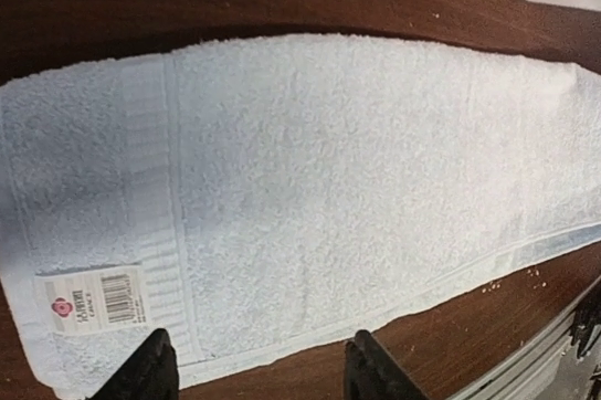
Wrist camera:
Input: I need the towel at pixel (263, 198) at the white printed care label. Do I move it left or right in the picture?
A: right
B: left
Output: B
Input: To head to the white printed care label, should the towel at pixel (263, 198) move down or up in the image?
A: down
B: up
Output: A
